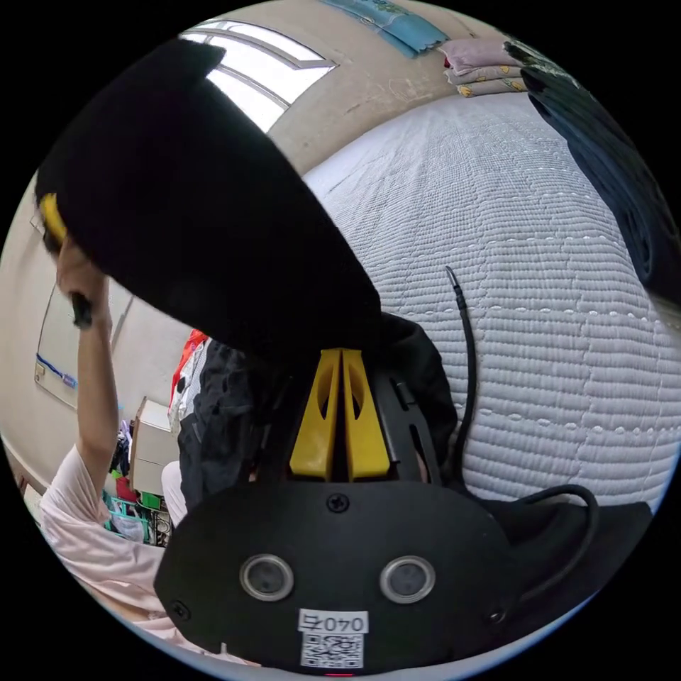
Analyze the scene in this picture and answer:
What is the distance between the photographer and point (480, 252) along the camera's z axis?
5.70 inches

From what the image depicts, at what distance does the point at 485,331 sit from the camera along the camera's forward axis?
0.12 m

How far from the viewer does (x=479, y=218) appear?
156mm

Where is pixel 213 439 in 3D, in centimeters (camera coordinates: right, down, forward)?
(-21.2, 15.1, 27.1)

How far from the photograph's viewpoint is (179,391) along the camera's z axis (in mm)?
735

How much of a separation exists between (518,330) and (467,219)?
146 millimetres

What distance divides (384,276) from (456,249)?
0.294 ft

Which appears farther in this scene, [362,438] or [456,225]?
[456,225]

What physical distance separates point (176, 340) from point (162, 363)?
0.823ft

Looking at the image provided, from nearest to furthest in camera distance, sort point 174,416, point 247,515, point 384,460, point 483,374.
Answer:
1. point 247,515
2. point 384,460
3. point 483,374
4. point 174,416

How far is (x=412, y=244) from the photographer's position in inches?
8.44

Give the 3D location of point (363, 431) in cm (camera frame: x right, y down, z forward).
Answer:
(0.9, 3.1, 7.0)

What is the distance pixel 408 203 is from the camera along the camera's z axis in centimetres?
25.0

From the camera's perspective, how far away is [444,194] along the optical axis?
0.20 m

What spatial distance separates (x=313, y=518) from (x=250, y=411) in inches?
10.05

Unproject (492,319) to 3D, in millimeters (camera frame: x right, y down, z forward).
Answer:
(115, -22, 122)

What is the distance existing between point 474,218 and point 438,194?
0.315 ft

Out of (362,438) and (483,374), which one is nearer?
(362,438)

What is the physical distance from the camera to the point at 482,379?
0.377 ft

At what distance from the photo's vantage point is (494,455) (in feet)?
0.30

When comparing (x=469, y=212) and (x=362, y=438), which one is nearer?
(x=362, y=438)

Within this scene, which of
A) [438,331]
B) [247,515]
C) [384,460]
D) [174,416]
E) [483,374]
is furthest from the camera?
[174,416]

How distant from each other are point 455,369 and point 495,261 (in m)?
0.10
